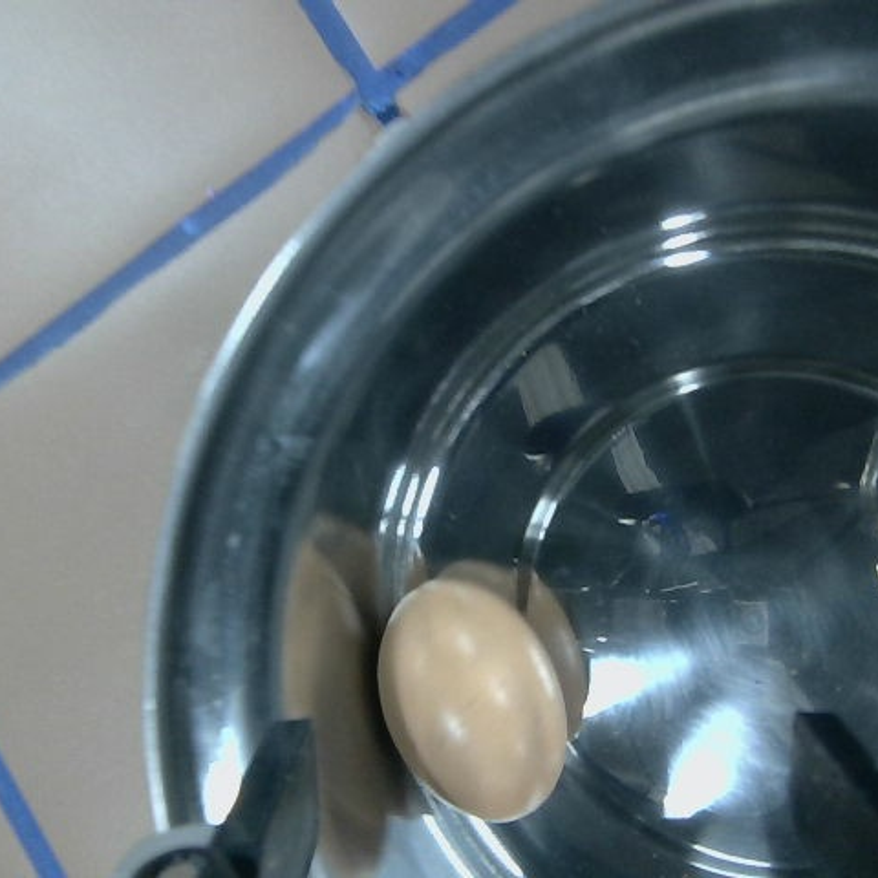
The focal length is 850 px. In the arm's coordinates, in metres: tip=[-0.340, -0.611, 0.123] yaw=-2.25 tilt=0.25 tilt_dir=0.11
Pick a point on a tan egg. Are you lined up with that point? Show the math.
Tan egg: at (471, 699)
Where the gripper would land: (574, 669)
Error right in the image ≈ -0.022 m
Error up in the image ≈ 0.000 m
Image right, in the arm's axes = (cos(yaw), sin(yaw)) = (cos(-2.25), sin(-2.25)) = (-0.628, -0.778)
Image up, in the arm's axes = (-sin(yaw), cos(yaw)) = (0.778, -0.628)
Move = error right × image right + error up × image up = -0.022 × (-0.628, -0.778) + 0.000 × (0.778, -0.628) = (0.014, 0.017) m
Target = tip + move = (-0.340, -0.611) + (0.014, 0.017) = (-0.326, -0.594) m
Distance to move = √(0.014² + 0.017²) = 0.022 m
Lined up (within 0.02 m)? 0.022 ≥ 0.02, so no
